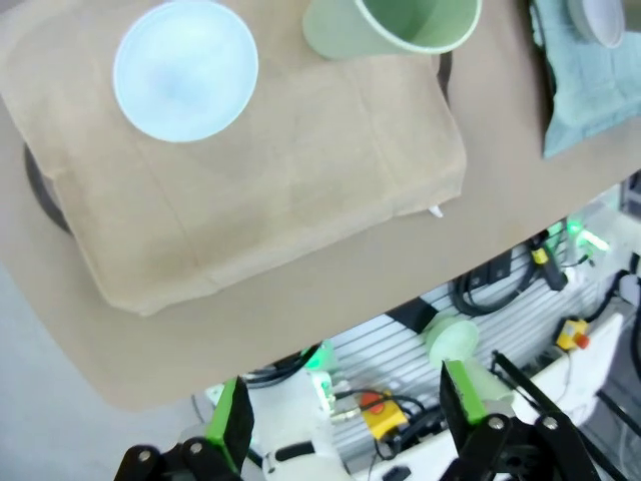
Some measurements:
Quick one: depth of the surface at [5, 160]? Around 0.243 m
Quick one: depth of the surface at [63, 136]? Around 0.260 m
Quick one: depth of the surface at [351, 70]? Around 0.332 m
Quick one: depth of the surface at [316, 87]? Around 0.330 m
